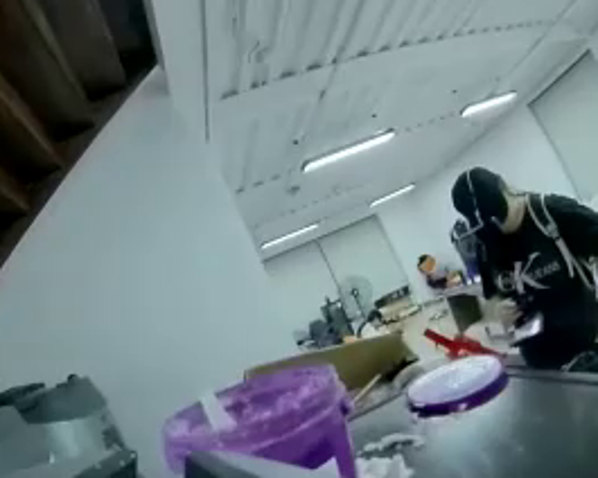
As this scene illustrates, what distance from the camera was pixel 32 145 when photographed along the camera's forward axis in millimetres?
1111

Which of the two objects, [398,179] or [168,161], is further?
[398,179]

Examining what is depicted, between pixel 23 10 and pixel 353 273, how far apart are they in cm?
502.8

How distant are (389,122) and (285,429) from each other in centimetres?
434.9

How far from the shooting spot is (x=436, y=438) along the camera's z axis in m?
0.411

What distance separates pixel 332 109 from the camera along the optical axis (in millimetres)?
3351

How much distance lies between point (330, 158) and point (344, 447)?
372.8cm

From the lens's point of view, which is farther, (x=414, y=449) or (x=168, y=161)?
(x=168, y=161)

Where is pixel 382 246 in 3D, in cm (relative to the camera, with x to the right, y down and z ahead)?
(129.9, 11.2, 564.0)

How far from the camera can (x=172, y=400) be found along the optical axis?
1.258 m

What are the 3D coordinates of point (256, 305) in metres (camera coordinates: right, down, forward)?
(-0.181, 0.296, 1.518)

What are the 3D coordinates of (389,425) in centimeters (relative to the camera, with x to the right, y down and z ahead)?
(15.3, 27.3, 50.2)

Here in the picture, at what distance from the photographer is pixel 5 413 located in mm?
349

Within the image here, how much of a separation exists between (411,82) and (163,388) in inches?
140.23

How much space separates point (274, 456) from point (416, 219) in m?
5.965

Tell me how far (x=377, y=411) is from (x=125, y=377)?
1.102 meters

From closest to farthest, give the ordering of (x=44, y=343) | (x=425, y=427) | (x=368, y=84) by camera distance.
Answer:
1. (x=425, y=427)
2. (x=44, y=343)
3. (x=368, y=84)

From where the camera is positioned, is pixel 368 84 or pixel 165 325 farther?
pixel 368 84

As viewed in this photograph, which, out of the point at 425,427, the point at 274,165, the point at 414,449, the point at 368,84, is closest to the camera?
the point at 414,449

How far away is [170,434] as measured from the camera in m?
0.234

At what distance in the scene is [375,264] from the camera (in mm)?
5502

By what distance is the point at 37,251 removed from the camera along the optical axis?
4.020ft

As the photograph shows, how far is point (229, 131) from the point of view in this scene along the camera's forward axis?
2.784m
